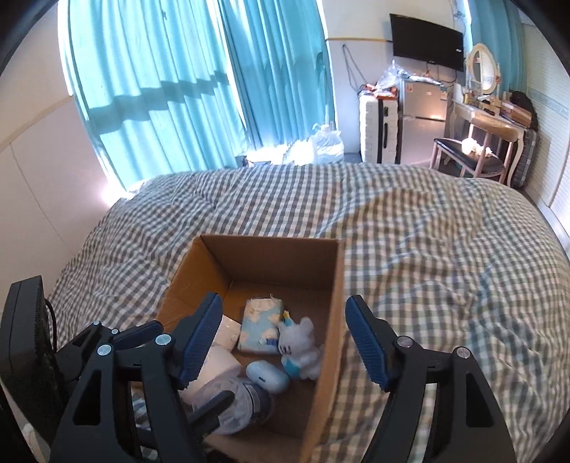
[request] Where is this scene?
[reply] It is a bedroom, seen from over a bed.
[request] Which object, the white bear toy at (299, 347) or point (174, 259), has more distance to the camera?
[reply] point (174, 259)
[request] Judge whether the point at (424, 103) lies more than 90 cm away from the camera. Reply YES or NO.
[reply] YES
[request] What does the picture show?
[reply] A black gripper is held over an open brown box of small items on a bed, with teal curtains, a wall-mounted screen and a small table with a round mirror behind.
[request] The point at (267, 376) is how far from the camera? Answer in centimetres.
[reply] 19.6 cm
[request] What distance separates the point at (260, 326) from the white bear toy at (299, 347)? Answer in centimetres.
[reply] 6.7 cm
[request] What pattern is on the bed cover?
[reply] The bed cover has a small checked pattern.
